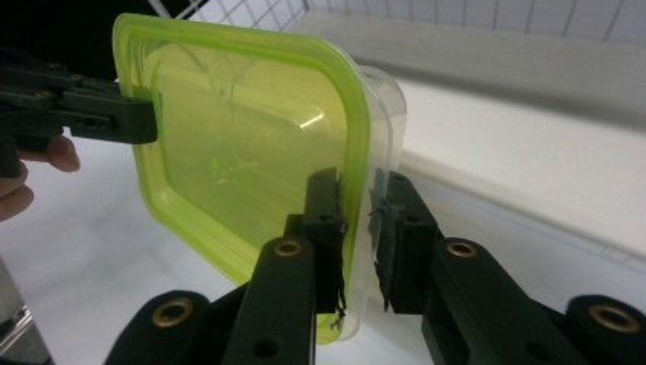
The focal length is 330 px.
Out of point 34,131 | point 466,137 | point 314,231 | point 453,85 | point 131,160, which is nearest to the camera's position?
point 314,231

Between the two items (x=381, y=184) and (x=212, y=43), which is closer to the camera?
(x=381, y=184)

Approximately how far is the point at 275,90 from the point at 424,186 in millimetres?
139

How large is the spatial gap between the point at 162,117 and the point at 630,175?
0.848ft

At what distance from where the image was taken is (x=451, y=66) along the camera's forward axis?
26.6 cm

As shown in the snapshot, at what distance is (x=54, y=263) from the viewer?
0.981ft

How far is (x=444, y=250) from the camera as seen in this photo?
2.79 inches

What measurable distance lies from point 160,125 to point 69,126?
4.1cm

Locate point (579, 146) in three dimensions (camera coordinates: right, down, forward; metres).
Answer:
(0.155, -0.021, 0.198)

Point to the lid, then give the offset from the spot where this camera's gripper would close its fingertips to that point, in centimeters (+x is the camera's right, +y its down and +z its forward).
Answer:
[235, 143], offset (-5.2, -2.6, 5.3)

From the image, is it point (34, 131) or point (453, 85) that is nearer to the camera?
point (34, 131)

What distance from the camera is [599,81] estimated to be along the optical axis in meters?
0.218

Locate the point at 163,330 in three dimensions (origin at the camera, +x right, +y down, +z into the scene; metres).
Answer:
(-0.025, 0.023, 0.052)

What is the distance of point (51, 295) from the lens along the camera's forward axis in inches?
10.95

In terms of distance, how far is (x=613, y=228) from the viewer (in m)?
0.169

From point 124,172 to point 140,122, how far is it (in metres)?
0.209

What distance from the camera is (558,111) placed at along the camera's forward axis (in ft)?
0.705

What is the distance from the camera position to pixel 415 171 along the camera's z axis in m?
0.232
